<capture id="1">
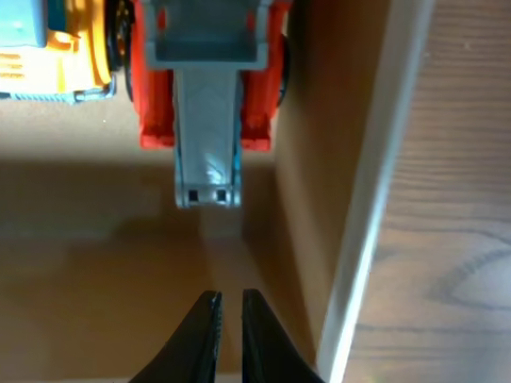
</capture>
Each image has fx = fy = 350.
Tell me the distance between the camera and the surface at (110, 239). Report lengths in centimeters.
18.5 centimetres.
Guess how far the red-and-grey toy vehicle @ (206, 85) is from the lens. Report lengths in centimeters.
10.3 centimetres.
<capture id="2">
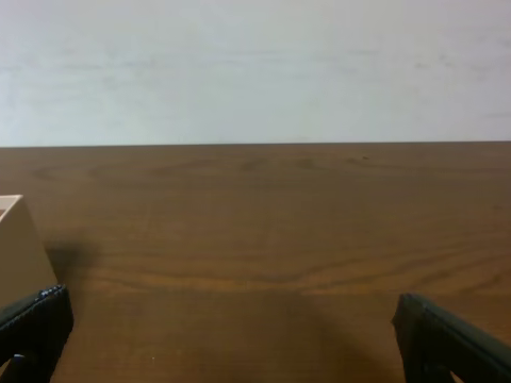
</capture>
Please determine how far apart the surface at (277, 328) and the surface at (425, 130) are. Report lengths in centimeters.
47.7 centimetres.
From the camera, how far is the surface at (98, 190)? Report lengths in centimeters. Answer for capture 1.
17.4 centimetres.
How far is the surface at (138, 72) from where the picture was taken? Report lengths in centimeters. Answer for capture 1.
11.2 centimetres.
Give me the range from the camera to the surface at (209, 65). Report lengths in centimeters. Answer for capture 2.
54.4 centimetres.
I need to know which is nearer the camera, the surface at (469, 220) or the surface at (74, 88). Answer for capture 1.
The surface at (74, 88).
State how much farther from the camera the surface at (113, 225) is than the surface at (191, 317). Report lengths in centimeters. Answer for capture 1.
10.6 centimetres.
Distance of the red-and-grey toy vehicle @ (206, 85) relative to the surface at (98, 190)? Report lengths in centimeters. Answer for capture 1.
10.2 centimetres.
